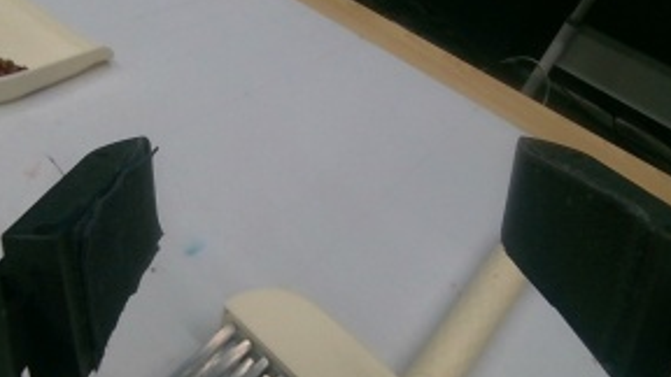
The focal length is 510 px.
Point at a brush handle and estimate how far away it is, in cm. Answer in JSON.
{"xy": [450, 354], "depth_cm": 21.9}
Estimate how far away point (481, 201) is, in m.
0.325
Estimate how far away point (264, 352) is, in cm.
19.8
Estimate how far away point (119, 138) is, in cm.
29.6
